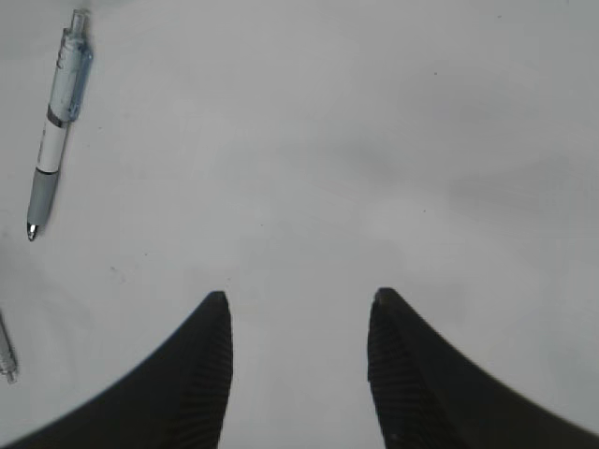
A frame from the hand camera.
**In the photo, does the blue pen near (57,122) appear to the left of the hand?**
Yes.

**how far till the fingertips are even with the blue pen near (57,122)
Use centimeters. Answer in a sentence.**
It's 16.1 cm.

